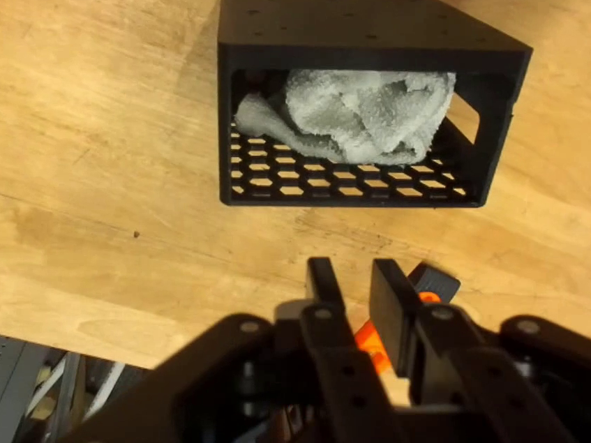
The box at pixel [370, 58] sits 21cm from the camera.
The z-distance from the camera to the crumpled pale grey towel at pixel [378, 118] is 26cm.
The distance from the crumpled pale grey towel at pixel [378, 118] to the box at pixel [370, 58] is 5cm.
Going straight from the spot at pixel [572, 79] to the spot at pixel [95, 108] covers 34cm.
The front-to-back separation from the spot at pixel [400, 301] back to the spot at pixel [58, 217] is 25cm.
The additional distance from the camera to the spot at pixel [572, 79], beyond the spot at pixel [445, 374], is 27cm.
The camera sees the spot at pixel [49, 171] at a depth of 37cm.
